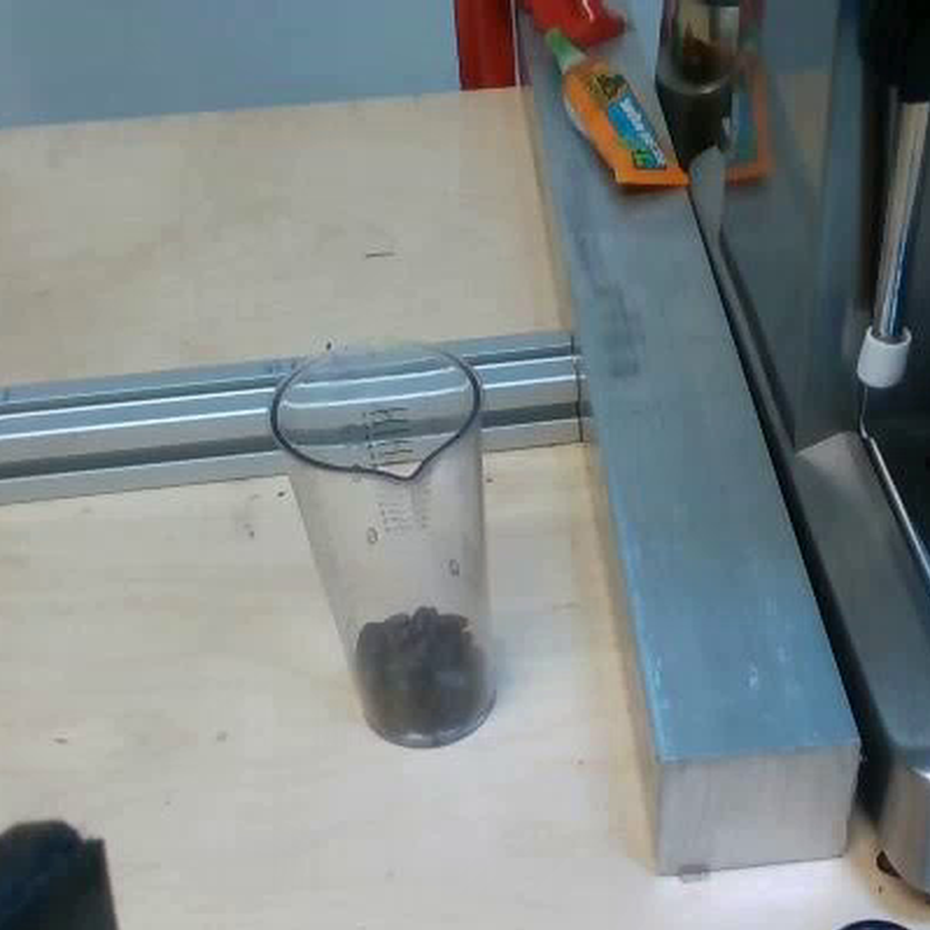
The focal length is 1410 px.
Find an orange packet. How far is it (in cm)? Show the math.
Pixel: (604, 106)
Opposite edges: (581, 130), (635, 97)
Span in pixels = √((635 - 581)² + (130 - 97)²) = 63 px
Real span ≈ 2.4 cm
Depth = focal length × real span / span in pixels = 1410 × 2.4 / 63 = 53.7 cm
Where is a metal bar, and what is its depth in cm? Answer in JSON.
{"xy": [189, 425], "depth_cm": 47.9}
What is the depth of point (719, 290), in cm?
48.6
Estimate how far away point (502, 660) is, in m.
0.43
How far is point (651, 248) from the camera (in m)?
0.50
